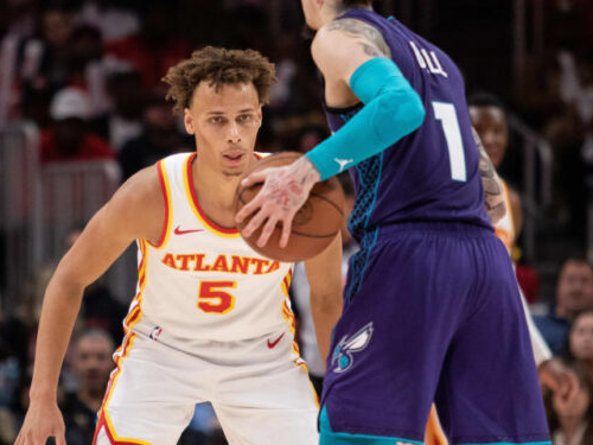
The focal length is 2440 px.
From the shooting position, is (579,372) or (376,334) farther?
(579,372)

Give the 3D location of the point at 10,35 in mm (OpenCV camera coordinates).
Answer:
(-2941, -1925, 24963)

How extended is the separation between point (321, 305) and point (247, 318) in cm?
28

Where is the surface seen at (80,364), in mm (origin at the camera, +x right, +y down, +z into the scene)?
(-1301, 856, 14618)

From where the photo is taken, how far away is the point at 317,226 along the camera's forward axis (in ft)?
23.3

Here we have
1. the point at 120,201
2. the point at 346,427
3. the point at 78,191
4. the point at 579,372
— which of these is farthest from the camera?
the point at 78,191

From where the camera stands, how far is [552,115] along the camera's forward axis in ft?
76.1

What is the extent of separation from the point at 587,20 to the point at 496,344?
18534mm

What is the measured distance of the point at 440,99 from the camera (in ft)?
23.9

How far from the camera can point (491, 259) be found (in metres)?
7.13

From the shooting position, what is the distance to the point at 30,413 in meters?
8.42

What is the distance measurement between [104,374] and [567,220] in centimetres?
863

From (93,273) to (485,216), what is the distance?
1.71m

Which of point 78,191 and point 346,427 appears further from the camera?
point 78,191

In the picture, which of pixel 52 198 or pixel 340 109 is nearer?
pixel 340 109

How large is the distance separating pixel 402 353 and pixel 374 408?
176mm

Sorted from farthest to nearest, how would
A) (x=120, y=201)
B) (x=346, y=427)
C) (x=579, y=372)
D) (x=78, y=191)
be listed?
(x=78, y=191)
(x=579, y=372)
(x=120, y=201)
(x=346, y=427)

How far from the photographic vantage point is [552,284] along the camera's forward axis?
21.8 m

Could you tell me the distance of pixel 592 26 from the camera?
25174 mm

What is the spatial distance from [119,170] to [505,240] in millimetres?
10226

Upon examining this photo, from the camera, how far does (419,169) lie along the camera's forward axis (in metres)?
7.11

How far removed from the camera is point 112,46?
80.4ft

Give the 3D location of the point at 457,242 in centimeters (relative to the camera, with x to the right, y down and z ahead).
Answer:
(47, 6, 708)
